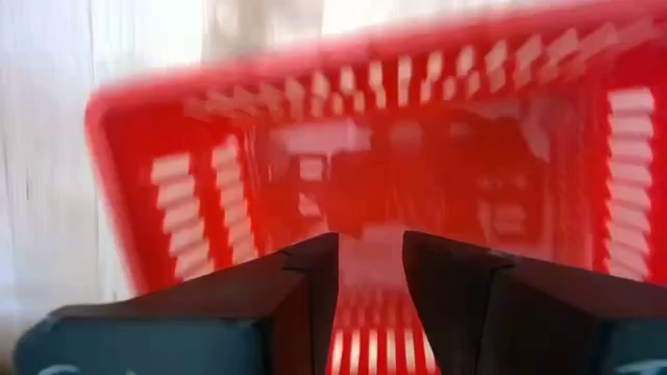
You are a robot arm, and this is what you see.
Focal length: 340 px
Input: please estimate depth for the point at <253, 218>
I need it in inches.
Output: ~5.8 in
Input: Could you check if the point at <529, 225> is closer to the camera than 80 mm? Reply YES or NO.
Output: NO
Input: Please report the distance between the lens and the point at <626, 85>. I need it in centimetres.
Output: ~12.1 cm
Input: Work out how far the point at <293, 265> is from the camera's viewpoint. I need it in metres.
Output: ~0.063 m
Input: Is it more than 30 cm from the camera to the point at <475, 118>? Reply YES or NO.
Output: NO
